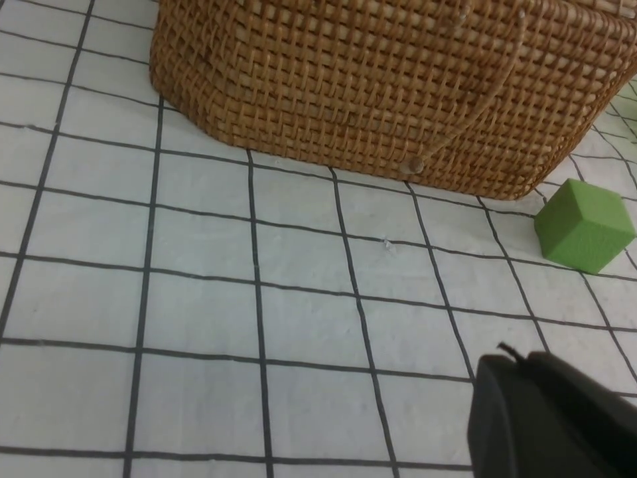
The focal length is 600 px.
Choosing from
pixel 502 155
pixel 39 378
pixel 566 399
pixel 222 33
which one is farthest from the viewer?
pixel 502 155

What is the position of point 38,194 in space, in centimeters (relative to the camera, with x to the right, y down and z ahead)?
(-12.1, -1.9, 25.5)

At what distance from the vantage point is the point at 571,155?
46.6 centimetres

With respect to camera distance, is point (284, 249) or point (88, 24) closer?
point (284, 249)

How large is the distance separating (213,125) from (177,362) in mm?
141

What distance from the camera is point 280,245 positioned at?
28.6 centimetres

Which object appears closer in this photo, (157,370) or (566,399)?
(566,399)

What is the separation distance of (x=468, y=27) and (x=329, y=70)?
6.6 centimetres

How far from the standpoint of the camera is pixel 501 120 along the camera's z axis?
323 millimetres

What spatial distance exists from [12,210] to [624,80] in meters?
0.304

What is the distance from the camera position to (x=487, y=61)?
29.6 centimetres

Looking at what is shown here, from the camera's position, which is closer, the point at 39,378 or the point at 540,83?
the point at 39,378

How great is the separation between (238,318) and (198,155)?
0.337ft

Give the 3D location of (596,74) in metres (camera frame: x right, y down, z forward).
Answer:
(0.137, -0.082, 0.308)

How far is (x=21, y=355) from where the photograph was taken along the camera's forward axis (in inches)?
7.97

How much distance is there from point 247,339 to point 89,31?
8.92 inches

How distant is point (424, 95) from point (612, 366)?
0.545ft

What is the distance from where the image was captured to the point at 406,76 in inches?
11.81

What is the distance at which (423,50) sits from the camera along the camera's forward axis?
11.42 inches

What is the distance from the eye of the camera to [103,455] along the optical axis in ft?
0.622

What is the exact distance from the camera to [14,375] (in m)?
0.197

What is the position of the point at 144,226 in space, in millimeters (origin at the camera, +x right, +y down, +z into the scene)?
(-77, -6, 264)

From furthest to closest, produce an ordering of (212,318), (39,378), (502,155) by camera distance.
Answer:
(502,155), (212,318), (39,378)
